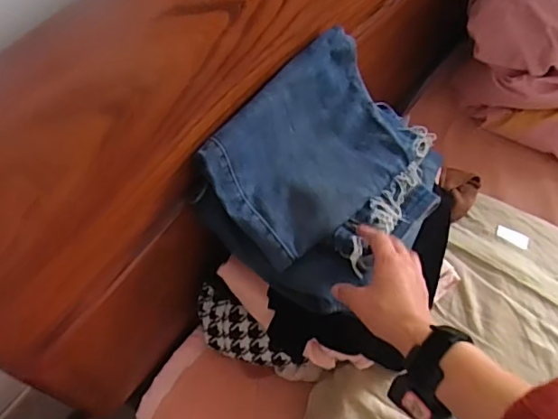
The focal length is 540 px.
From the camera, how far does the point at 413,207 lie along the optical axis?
68.1 cm

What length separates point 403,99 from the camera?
1.06 metres

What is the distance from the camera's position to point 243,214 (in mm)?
653

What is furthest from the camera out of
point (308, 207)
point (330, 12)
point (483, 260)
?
point (483, 260)

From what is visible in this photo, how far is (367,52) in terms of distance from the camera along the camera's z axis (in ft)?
2.96

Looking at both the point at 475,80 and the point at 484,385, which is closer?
the point at 484,385

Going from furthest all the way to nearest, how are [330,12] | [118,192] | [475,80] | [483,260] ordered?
1. [475,80]
2. [483,260]
3. [330,12]
4. [118,192]

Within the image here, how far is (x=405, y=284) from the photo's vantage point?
0.51m

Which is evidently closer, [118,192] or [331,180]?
[118,192]

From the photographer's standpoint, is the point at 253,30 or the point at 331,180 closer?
the point at 253,30

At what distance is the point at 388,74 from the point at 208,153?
1.631 feet

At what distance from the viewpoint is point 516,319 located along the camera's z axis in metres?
0.79

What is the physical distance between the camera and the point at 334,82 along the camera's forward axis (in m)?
0.72

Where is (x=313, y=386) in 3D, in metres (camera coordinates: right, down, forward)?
(0.054, 0.273, 0.827)

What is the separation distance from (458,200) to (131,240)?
0.51 metres

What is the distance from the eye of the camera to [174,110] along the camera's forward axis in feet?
1.82

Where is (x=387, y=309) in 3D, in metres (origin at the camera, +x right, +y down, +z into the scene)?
(0.096, 0.088, 0.473)

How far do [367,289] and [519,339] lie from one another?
1.279 ft

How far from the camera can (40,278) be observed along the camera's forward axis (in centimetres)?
52.6

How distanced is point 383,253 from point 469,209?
0.41 metres

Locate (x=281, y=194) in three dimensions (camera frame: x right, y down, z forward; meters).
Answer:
(0.003, -0.019, 0.673)

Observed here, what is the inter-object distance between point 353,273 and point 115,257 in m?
0.28

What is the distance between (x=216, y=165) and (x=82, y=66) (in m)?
0.21
